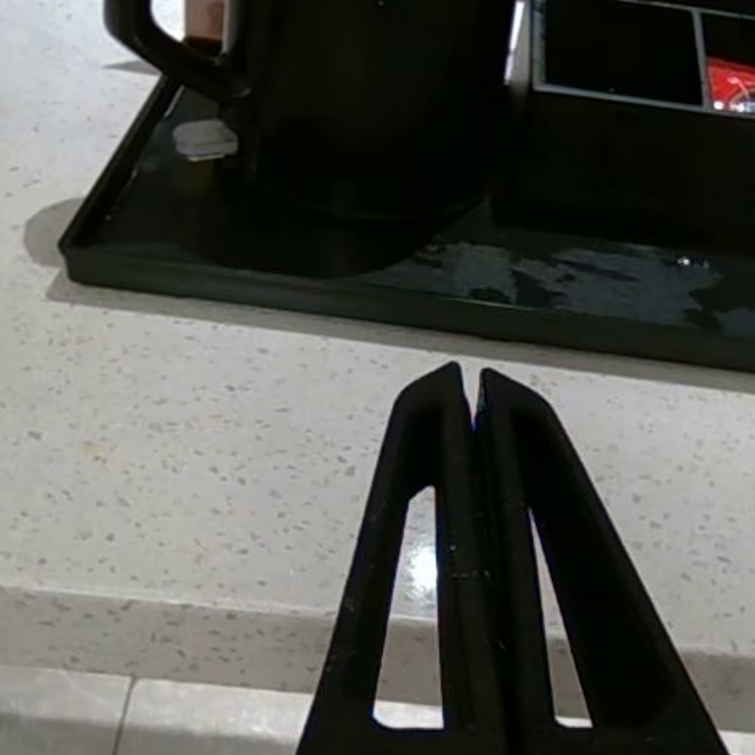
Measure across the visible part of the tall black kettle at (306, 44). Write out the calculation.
True size ≈ 16.5 cm
Endpoints: (124, 44), (508, 44)
Size in pixels = 508 - 124 = 384 px
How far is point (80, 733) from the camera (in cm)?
127.4
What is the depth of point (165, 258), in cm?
41.4
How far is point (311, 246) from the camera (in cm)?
45.7
